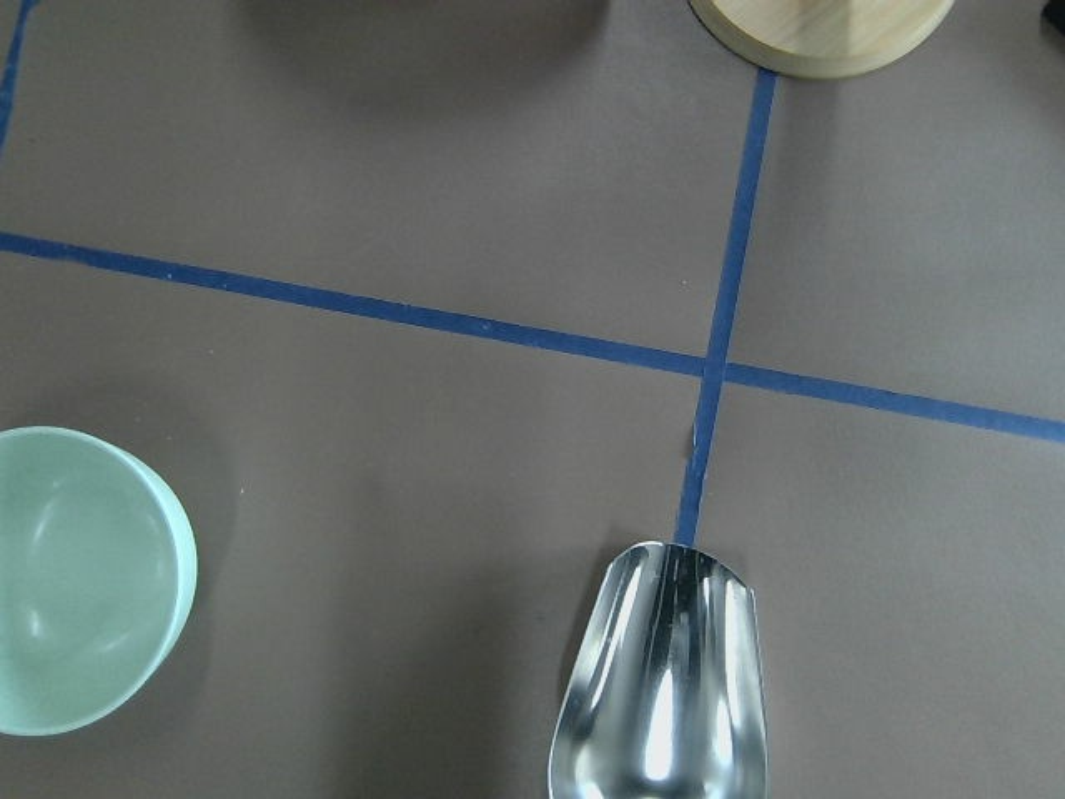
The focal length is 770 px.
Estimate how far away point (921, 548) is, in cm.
38.1
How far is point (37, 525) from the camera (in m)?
0.398
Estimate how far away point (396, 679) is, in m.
0.388
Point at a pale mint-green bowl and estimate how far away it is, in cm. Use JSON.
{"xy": [97, 548], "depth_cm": 39.7}
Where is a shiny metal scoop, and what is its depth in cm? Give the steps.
Location: (663, 716)
Edges: (574, 670), (759, 670)
Span in the image = 759 − 574 = 185 px
Actual span ≈ 9.1 cm
Depth = focal length × actual span ÷ span in the image = 770 × 9.1 ÷ 185 = 37.9 cm
